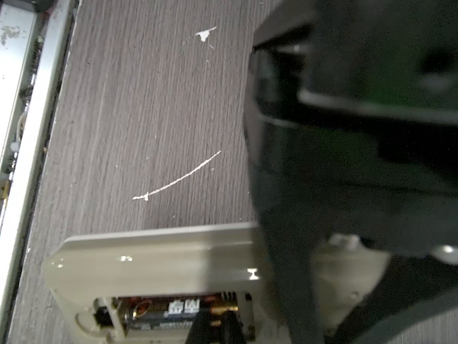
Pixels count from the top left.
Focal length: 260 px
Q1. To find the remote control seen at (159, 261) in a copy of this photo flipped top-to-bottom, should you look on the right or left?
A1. left

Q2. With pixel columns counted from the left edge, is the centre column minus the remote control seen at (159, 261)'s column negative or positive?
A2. positive

